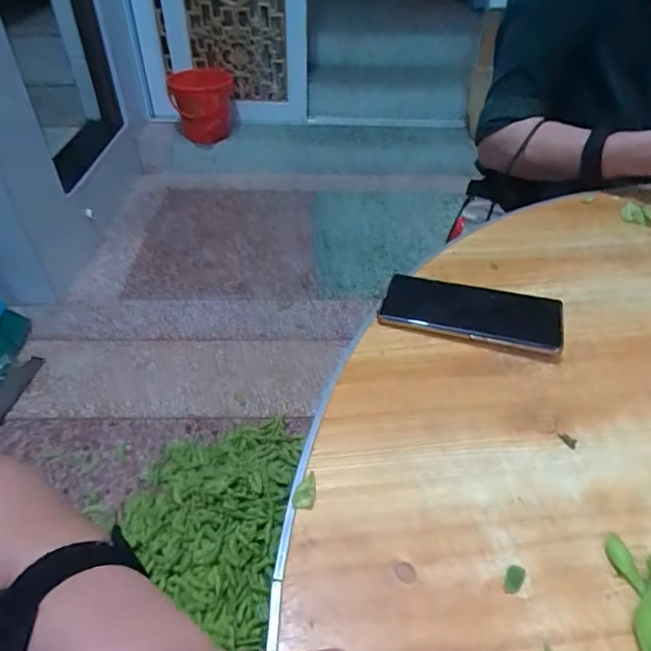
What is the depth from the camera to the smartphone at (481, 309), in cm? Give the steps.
Edges: (383, 299), (564, 328)
Physical size parallel to the image plane ≈ 17.4 cm
Size in pixels = sqrt((564 - 383)^2 + (328 - 299)^2) = 183 px
Focal length ≈ 490 px
Distance = focal length * physical size / size in pixels = 490 * 17.4 / 183 = 46.6 cm
